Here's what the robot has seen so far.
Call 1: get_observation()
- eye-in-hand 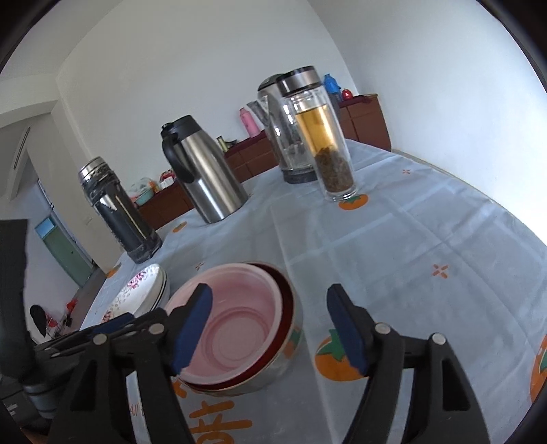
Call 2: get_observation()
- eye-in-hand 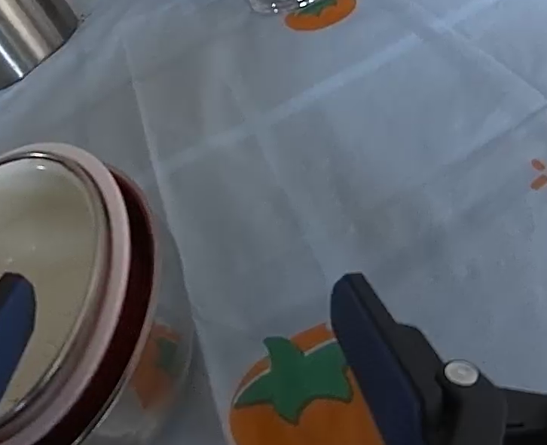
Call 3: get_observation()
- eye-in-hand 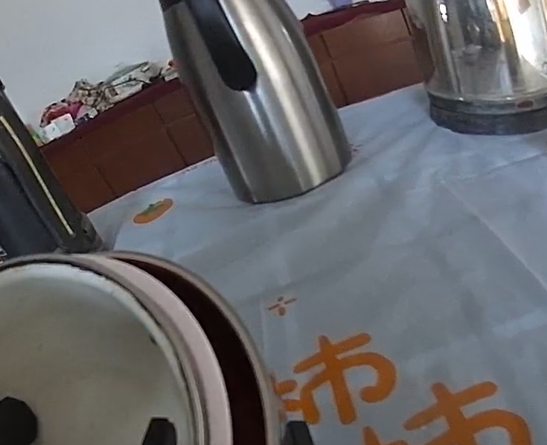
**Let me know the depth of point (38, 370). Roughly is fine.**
14 cm

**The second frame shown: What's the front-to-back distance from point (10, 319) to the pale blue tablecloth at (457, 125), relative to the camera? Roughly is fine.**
10 cm

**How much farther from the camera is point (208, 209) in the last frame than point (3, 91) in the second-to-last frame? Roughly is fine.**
10 cm

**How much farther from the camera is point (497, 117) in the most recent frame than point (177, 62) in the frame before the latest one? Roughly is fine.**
11 cm

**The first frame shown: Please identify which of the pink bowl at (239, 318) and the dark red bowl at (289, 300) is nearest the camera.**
the dark red bowl

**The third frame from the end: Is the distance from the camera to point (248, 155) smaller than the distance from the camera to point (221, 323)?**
no

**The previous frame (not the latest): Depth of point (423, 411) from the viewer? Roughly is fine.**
7 cm

